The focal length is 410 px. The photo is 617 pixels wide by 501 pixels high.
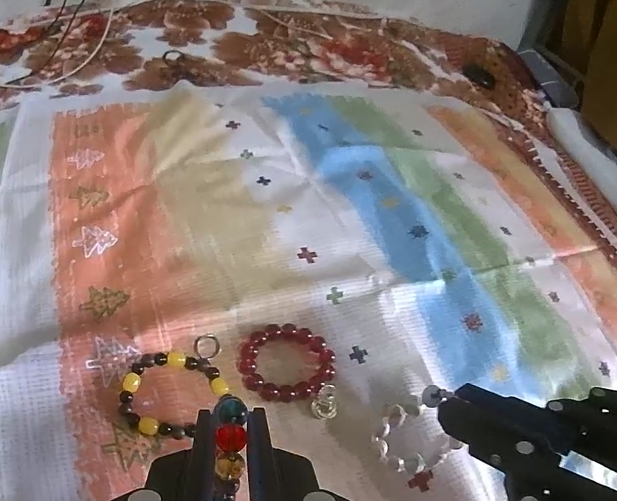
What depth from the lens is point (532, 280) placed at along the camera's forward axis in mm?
485

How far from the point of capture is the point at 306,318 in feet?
1.120

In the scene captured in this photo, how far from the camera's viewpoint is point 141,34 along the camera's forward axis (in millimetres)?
674

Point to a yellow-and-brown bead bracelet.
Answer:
(170, 394)

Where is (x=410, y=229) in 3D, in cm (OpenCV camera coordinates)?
(11.7, -2.6, 46.1)

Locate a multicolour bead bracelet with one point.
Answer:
(230, 451)

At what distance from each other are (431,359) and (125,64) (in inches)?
25.23

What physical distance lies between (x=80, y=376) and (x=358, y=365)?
8.58 inches

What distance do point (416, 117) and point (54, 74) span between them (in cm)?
62.9

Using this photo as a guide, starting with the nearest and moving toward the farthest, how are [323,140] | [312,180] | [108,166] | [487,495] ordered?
[487,495] → [108,166] → [312,180] → [323,140]

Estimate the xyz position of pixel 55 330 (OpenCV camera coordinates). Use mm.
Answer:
(-196, 57, 273)

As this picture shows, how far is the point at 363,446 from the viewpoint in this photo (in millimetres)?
278

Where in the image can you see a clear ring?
(325, 404)

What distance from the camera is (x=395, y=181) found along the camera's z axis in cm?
53.2

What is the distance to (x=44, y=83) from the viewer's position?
1.743ft

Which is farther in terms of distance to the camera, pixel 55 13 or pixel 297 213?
pixel 55 13

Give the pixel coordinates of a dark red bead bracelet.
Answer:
[287, 364]

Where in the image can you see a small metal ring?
(204, 345)

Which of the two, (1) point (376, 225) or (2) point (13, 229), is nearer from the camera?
(2) point (13, 229)

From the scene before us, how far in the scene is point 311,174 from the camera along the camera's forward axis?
1.611 feet

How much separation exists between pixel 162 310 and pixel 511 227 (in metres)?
0.492

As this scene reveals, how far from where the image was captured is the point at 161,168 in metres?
0.437
